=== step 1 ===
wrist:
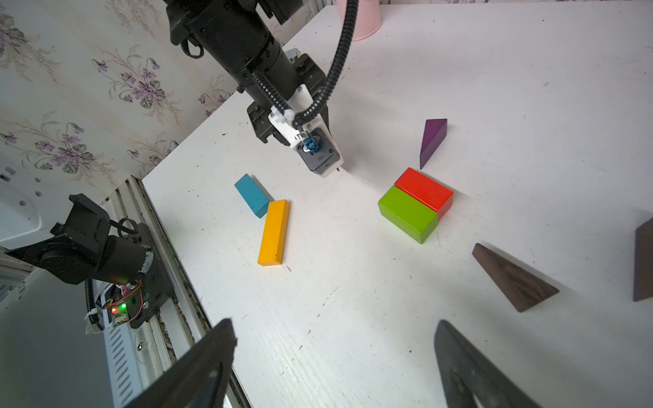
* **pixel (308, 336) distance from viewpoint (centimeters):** 25.5
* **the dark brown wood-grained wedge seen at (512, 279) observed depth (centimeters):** 19.5
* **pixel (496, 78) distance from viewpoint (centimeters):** 34.5
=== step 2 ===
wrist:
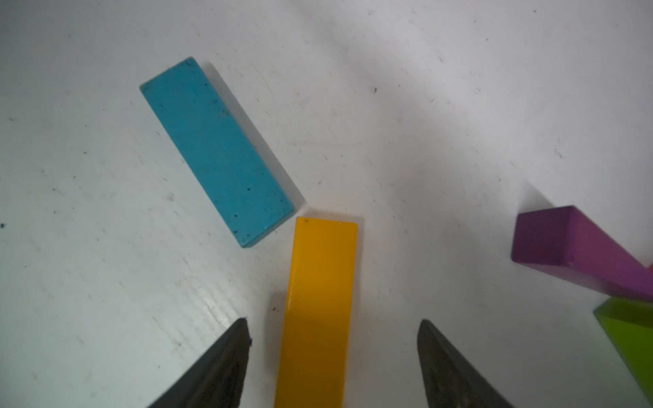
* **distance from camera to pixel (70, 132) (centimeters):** 11.2
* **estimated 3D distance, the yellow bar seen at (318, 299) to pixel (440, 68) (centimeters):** 14.1
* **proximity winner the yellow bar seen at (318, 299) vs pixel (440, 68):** yellow bar seen at (318, 299)
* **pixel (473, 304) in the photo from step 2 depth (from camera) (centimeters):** 12.1
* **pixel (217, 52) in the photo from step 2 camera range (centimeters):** 12.5
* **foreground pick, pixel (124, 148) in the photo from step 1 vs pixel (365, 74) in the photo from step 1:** pixel (365, 74) in the photo from step 1
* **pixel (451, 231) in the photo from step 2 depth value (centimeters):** 12.5
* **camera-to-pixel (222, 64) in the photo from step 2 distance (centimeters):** 12.4
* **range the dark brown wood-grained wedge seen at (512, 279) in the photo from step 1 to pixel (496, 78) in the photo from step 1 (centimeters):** 29.6
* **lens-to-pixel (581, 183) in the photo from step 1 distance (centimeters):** 23.9
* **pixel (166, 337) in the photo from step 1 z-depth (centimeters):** 31.8
